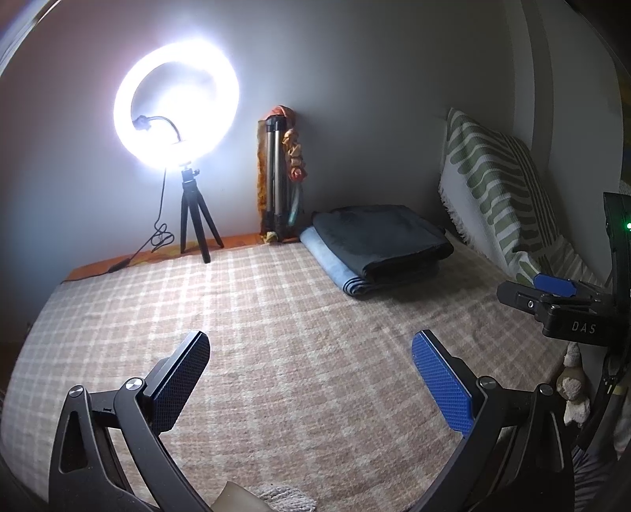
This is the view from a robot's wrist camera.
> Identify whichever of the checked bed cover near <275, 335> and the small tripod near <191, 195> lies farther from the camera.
Looks like the small tripod.
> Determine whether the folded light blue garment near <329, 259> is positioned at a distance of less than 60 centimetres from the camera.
Yes.
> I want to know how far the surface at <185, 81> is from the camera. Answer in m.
It's about 0.296 metres away.
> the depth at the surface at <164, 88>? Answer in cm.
Roughly 28.3 centimetres.
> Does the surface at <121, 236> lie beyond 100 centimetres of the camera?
No.
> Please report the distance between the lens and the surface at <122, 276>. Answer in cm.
41.6 centimetres, roughly.
